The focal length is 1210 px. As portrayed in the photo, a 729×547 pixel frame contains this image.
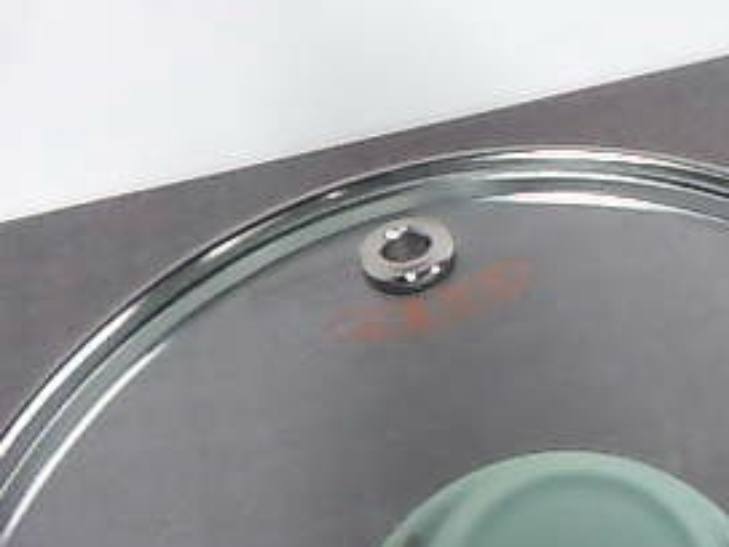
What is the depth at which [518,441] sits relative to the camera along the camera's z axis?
0.574ft

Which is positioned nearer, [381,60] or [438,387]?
[438,387]

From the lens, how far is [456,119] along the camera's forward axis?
0.607 meters

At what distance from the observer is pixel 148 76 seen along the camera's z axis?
55.4 cm

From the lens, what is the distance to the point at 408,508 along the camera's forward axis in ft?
0.572

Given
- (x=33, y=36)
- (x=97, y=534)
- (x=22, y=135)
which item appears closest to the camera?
(x=97, y=534)

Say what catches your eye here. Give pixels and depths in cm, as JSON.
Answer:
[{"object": "lid", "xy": [237, 459], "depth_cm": 17.2}]

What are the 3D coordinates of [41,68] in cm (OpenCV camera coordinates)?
(-13.2, -8.5, 54.2)

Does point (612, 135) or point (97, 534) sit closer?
point (97, 534)

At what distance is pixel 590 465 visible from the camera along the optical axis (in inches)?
4.46

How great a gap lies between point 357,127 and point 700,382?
442 millimetres

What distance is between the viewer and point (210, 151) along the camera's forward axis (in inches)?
23.43

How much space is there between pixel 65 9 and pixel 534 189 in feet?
1.269

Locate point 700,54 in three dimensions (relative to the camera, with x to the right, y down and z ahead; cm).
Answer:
(17.0, -11.2, 60.6)

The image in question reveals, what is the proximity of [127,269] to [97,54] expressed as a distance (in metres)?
0.097

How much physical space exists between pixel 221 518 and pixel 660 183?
0.077 m

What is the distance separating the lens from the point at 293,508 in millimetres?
173

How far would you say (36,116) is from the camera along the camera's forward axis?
56.1 cm
